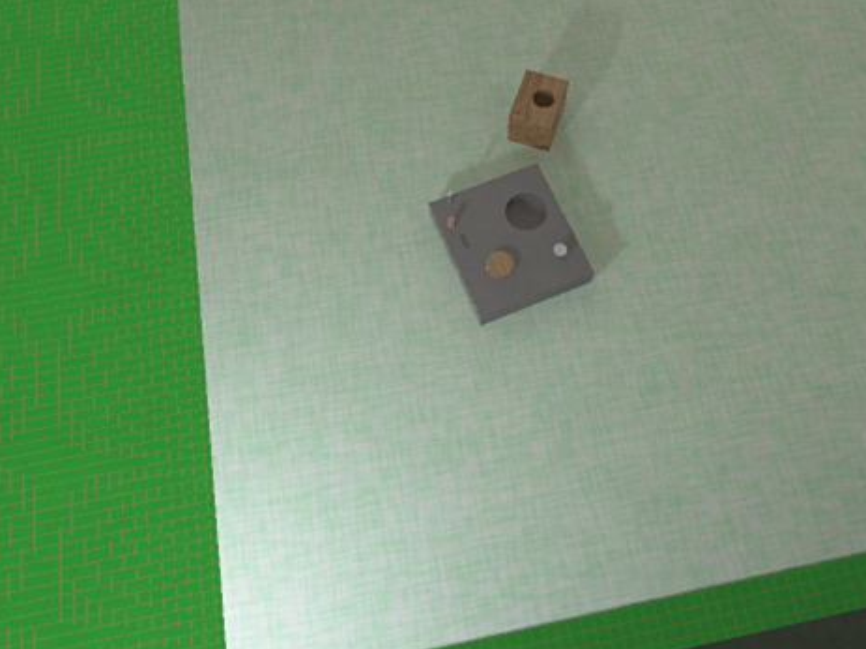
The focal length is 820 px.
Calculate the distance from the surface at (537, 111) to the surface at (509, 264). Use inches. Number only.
7.7
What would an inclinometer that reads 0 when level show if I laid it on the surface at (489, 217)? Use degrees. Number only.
0
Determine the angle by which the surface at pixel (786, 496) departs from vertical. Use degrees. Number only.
90
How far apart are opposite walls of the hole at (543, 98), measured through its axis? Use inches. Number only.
1.1
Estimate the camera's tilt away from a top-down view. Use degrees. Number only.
21
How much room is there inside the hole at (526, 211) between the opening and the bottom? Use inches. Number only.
0.7
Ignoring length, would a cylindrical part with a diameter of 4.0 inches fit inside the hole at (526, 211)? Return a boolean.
False
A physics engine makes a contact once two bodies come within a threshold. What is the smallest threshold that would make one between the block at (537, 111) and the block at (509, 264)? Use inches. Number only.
1.4
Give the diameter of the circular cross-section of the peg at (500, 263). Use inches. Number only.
1.2
